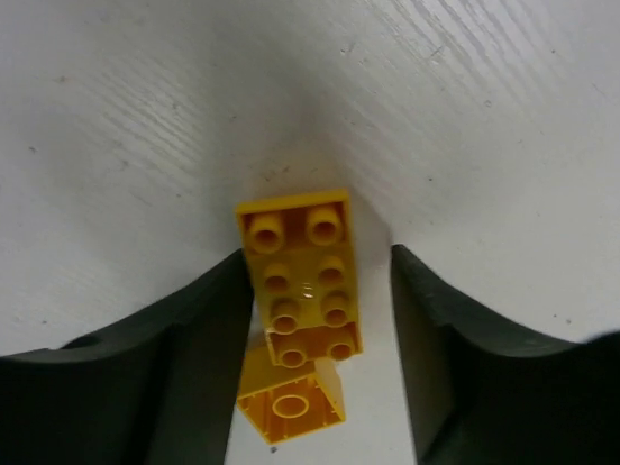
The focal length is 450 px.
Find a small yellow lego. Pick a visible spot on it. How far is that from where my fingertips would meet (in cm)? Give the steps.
Where the fingertips would meet: at (322, 256), depth ≈ 14.9 cm
Small yellow lego: at (297, 237), depth ≈ 12.7 cm
Forward = object depth - fingertip depth = 12.7 - 14.9 = -2.2 cm
Right of the fingertips ≈ -0.6 cm
Down from the fingertips ≈ -0.8 cm
Distance = √(forward² + right² + down²) = √((-2.2)² + (-0.6)² + (-0.8)²) = 2.4 cm
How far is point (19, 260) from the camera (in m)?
0.141
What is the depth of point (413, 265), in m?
0.120
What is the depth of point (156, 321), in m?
0.085
